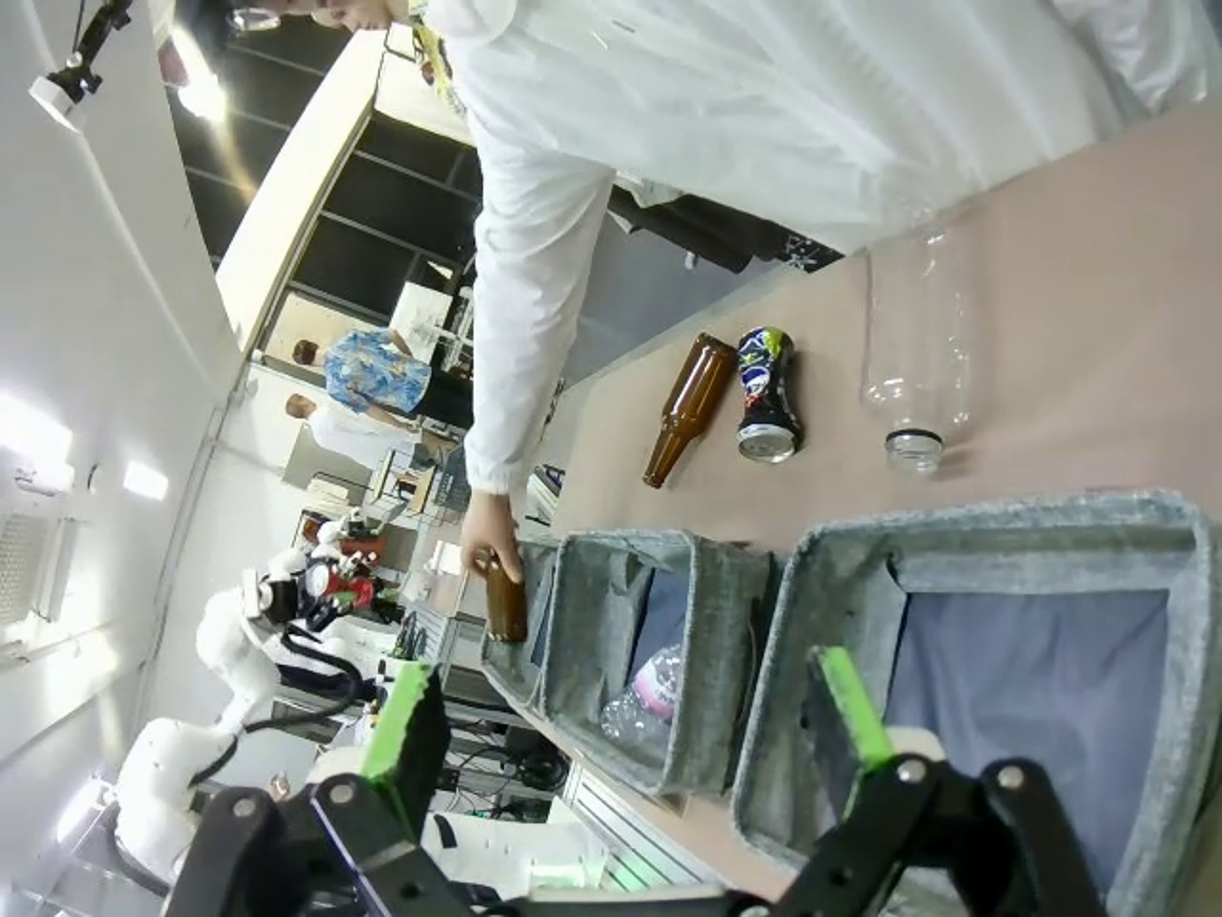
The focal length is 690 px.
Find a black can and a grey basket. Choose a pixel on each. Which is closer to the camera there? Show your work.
Black can: at (770, 430), depth ≈ 61.9 cm
Grey basket: at (600, 572), depth ≈ 80.2 cm
Comparison: 61.9 < 80.2
Closer: black can
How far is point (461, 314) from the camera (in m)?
5.213
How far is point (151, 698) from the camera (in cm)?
438.5
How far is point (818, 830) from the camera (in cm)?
41.7
